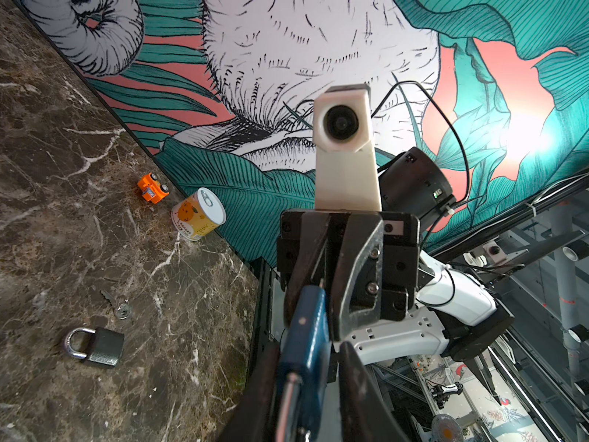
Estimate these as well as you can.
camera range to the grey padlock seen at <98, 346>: 260 mm
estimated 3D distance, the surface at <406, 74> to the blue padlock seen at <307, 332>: 584 mm
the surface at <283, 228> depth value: 184 mm
